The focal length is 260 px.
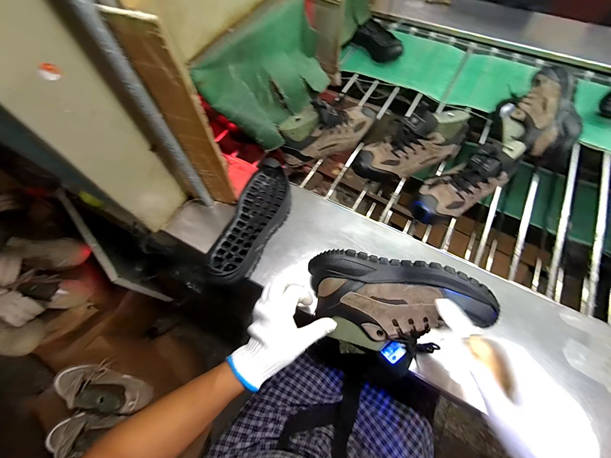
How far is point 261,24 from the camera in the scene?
0.564 m

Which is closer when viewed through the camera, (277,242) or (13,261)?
(277,242)

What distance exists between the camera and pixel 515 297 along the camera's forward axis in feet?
1.578

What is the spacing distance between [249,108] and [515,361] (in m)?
0.709

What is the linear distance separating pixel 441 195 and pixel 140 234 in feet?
2.510

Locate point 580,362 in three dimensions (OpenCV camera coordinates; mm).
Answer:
(455, 221, 435)

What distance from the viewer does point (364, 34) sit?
897 millimetres

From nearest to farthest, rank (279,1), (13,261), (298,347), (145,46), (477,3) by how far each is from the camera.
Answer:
1. (145,46)
2. (298,347)
3. (279,1)
4. (13,261)
5. (477,3)

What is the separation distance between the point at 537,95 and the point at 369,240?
590 mm

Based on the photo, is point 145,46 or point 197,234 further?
point 197,234

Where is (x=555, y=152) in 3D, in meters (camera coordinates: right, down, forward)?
(0.585, -0.180, 0.614)

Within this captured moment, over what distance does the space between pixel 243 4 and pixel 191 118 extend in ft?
0.996

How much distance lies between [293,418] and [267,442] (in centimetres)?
5.7

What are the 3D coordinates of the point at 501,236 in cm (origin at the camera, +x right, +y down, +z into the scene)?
(66.0, 2.6, 88.5)

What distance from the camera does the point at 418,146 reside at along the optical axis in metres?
0.597

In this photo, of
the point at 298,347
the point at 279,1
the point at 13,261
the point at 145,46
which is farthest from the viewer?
the point at 13,261

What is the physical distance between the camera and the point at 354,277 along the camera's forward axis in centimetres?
41.6

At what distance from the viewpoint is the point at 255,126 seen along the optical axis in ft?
1.918

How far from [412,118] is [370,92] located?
11.66 inches

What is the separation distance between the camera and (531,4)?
3.594 ft

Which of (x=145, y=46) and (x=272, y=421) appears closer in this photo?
(x=145, y=46)

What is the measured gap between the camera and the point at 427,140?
0.590 meters

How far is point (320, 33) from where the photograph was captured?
695 millimetres
